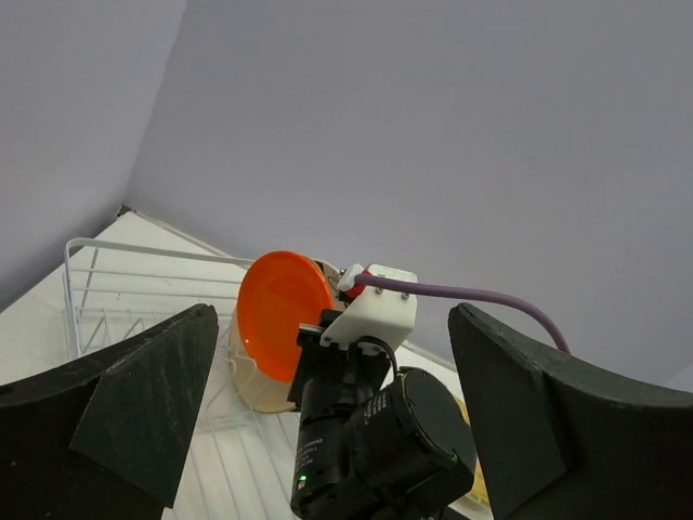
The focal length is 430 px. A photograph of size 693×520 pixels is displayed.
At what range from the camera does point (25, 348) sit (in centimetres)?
45.2

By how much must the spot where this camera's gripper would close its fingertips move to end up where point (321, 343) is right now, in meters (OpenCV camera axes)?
(-0.016, 0.044, 0.180)

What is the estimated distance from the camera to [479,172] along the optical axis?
2.353ft

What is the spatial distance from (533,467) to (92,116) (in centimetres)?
59.5

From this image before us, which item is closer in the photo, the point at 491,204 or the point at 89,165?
the point at 89,165

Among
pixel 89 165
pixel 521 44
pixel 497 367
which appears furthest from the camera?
pixel 521 44

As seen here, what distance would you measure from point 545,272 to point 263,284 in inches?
22.21

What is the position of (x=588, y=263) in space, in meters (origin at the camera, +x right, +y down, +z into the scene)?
(0.453, -0.005, 0.798)

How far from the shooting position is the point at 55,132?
454 millimetres

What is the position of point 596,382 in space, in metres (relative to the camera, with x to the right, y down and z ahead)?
(0.045, 0.021, 0.077)

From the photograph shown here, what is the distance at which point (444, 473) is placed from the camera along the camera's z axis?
23.9 centimetres

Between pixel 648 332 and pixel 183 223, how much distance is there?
961 millimetres

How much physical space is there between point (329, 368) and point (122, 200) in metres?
0.621

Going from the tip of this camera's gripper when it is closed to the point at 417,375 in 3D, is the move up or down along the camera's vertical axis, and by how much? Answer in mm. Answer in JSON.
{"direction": "down", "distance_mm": 49}

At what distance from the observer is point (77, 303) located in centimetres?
53.3

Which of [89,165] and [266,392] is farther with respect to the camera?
[89,165]

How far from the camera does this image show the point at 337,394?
30.6cm

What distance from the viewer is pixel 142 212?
779mm

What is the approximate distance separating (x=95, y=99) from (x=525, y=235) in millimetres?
697

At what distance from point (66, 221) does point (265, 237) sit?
318 mm

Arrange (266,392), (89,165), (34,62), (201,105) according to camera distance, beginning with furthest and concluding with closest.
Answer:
1. (201,105)
2. (89,165)
3. (266,392)
4. (34,62)

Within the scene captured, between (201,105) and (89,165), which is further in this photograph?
(201,105)

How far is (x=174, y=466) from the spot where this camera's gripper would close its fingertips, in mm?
67

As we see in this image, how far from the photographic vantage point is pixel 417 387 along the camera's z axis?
247 mm

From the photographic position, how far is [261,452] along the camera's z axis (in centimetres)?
50.4

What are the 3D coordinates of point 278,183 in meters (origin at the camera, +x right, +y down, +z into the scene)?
(-0.124, -0.145, 0.742)

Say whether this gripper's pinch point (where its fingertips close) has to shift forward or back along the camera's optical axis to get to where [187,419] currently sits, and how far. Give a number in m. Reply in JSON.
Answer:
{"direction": "back", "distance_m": 0.026}
